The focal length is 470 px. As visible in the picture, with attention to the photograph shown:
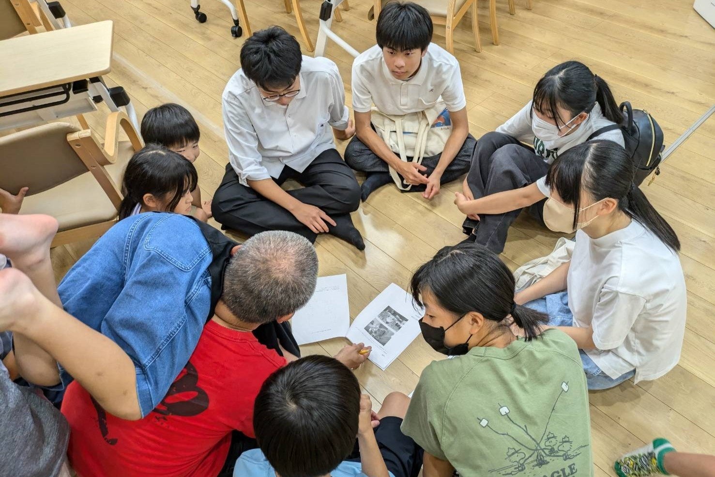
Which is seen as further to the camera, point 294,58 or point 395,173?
point 395,173

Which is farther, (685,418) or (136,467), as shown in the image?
(685,418)

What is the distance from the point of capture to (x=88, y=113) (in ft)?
10.1

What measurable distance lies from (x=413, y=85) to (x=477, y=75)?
100 centimetres

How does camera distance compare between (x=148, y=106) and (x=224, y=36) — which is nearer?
(x=148, y=106)

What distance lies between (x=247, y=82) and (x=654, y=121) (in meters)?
1.63

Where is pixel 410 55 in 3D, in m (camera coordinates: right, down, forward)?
(0.23, -0.78, 2.01)

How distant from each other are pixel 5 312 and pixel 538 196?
1.67 meters

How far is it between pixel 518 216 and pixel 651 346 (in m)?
0.90

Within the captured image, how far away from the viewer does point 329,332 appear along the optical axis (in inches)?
74.2

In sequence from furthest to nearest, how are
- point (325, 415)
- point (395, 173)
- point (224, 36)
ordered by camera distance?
point (224, 36), point (395, 173), point (325, 415)

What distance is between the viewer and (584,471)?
3.36ft

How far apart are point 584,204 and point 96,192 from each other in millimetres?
1828

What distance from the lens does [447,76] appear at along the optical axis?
2154 millimetres

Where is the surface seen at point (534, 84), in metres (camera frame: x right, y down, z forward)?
(1.09, -0.95, 2.90)

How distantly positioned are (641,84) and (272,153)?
2.25 meters

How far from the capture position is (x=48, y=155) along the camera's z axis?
1807mm

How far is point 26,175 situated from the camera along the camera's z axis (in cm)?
183

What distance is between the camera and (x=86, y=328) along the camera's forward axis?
0.92m

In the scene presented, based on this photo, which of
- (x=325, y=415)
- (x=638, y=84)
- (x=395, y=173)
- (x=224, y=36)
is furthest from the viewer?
(x=224, y=36)

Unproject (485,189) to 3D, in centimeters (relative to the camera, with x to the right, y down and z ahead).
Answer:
(57, -22, 210)

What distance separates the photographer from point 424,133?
91.7 inches

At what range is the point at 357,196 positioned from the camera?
7.35 feet
